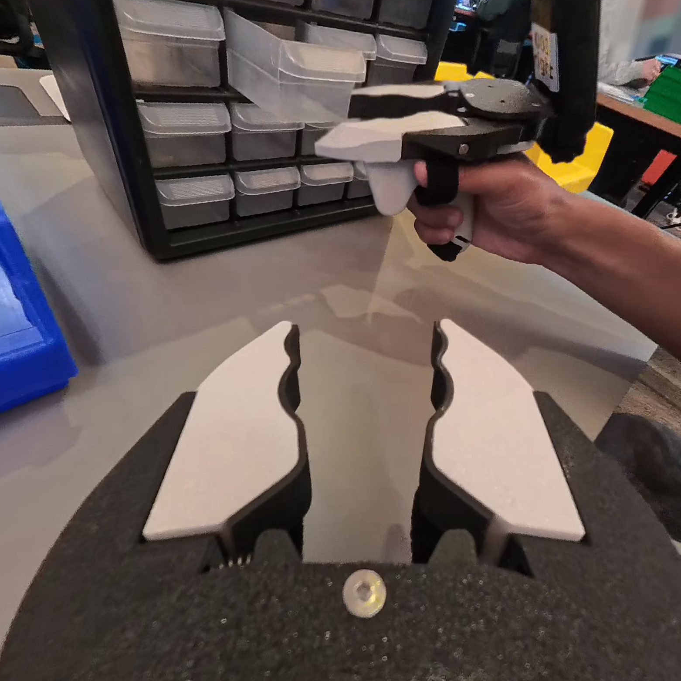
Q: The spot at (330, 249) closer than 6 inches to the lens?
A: No.
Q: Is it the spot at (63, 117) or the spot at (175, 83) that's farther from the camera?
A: Checking the spot at (63, 117) against the spot at (175, 83), the farther from the camera turns out to be the spot at (63, 117).
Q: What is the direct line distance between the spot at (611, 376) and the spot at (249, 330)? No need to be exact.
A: Measured in 3D, the distance from the spot at (611, 376) to the spot at (249, 330) is 12 inches.
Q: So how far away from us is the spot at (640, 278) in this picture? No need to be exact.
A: The range from the camera to the spot at (640, 278) is 10 inches.
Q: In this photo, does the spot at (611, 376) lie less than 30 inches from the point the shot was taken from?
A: Yes.
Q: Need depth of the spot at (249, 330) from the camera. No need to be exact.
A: The distance between the lens and the spot at (249, 330) is 10 inches.
